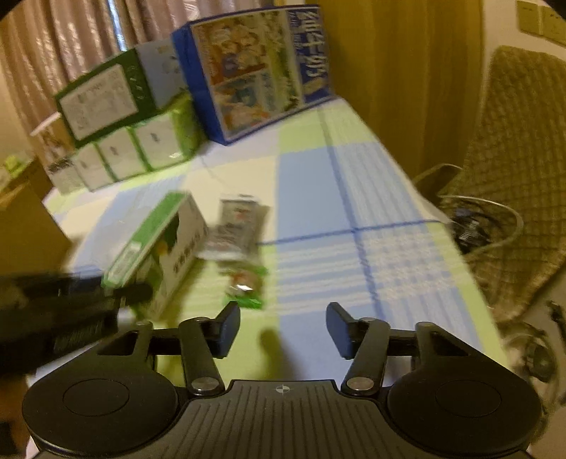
i need the depth for the spot at pixel (151, 82)
(A) 325 millimeters (B) 682 millimeters (C) 470 millimeters (D) 224 millimeters
(A)
From the spot at pixel (151, 82), how far is the spot at pixel (250, 193)?
(A) 257 millimeters (B) 176 millimeters
(A)
camera to the spot at pixel (438, 365) distance pls
(A) 93 millimeters (B) 58 millimeters
(B)
The spot at pixel (250, 193) closer than 700 millimeters to the lens?
(A) Yes (B) No
(A)
How far does the camera sit from the spot at pixel (281, 67)?
(A) 568 millimeters (B) 404 millimeters (C) 798 millimeters
(B)
Quick one: depth of the spot at pixel (237, 140)?
(A) 436 millimeters (B) 159 millimeters (C) 264 millimeters
(A)
How much deeper does the spot at pixel (365, 108) sit in the image than the spot at pixel (114, 252)?
(A) 146 millimeters (B) 579 millimeters (C) 73 millimeters (D) 291 millimeters
(D)
